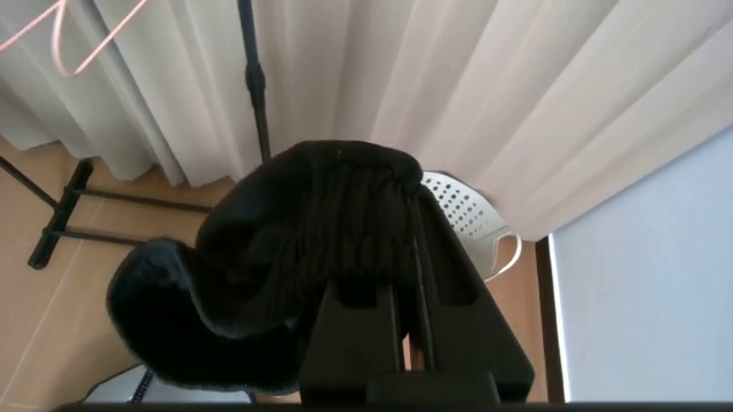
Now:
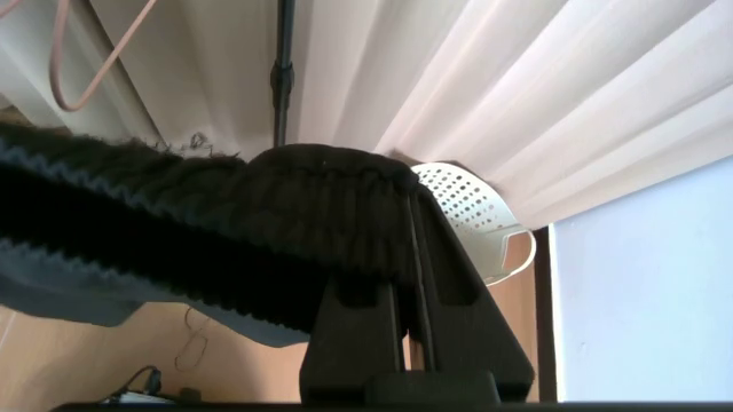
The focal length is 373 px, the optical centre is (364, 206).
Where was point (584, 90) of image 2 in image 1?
[540, 86]
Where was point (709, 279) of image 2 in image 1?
[694, 266]
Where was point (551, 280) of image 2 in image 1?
[554, 289]
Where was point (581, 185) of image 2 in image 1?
[567, 187]
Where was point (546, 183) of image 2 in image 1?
[533, 186]
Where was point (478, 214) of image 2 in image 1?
[470, 222]
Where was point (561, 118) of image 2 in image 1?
[527, 115]
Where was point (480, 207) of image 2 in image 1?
[471, 215]
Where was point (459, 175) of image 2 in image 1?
[449, 184]
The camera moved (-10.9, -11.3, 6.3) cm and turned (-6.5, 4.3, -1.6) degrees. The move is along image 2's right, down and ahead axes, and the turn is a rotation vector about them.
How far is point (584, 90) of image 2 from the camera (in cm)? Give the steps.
In image 1: (540, 86)
Lens distortion: small
Corrected for the turn = (540, 86) rotated by (6.5, -4.3, 1.6) degrees = (517, 47)
Disparity in x = 517 − 584 = -67 px
Pixels from centre = 517 − 364 = 153 px
Depth = (focal length × move right − pixels from centre × move ahead) ÷ disparity = (373 × (-10.9) − 153 × 6.3) ÷ (-67) = (-4065.7 − 963.9) ÷ (-67) = -5029.6 ÷ (-67) = 75.1 cm
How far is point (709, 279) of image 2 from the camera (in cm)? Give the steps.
In image 1: (694, 266)
Lens distortion: small
Corrected for the turn = (694, 266) rotated by (6.5, -4.3, 1.6) degrees = (642, 229)
Disparity in x = 642 − 709 = -67 px
Pixels from centre = 642 − 364 = 278 px
Depth = (focal length × move right − pixels from centre × move ahead) ÷ disparity = (373 × (-10.9) − 278 × 6.3) ÷ (-67) = (-4065.7 − 1751.4) ÷ (-67) = -5817.1 ÷ (-67) = 86.8 cm
